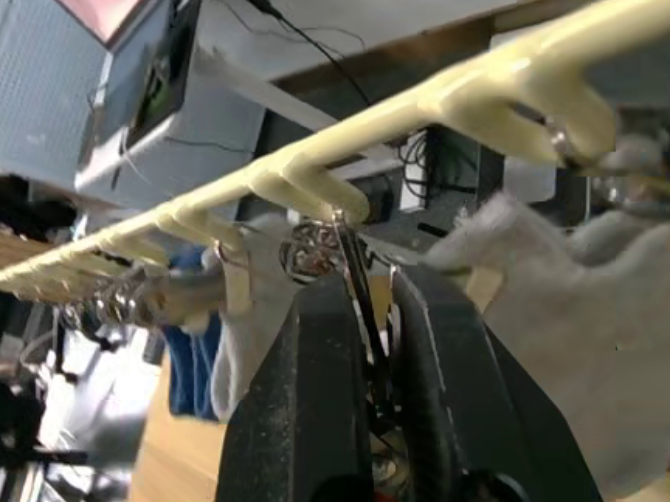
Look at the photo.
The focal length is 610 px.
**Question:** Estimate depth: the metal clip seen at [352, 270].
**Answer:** About 3.9 inches

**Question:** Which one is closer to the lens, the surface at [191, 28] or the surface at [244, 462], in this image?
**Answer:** The surface at [244, 462]

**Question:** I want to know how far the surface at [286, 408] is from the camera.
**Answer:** About 2.6 inches

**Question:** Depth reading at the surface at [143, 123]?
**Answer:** About 41.3 inches

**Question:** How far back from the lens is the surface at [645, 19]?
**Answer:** About 2.9 inches

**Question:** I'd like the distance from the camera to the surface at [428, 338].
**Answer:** About 3.0 inches

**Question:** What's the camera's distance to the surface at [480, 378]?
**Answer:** About 2.8 inches

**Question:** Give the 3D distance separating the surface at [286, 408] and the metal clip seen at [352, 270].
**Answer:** About 1.4 inches

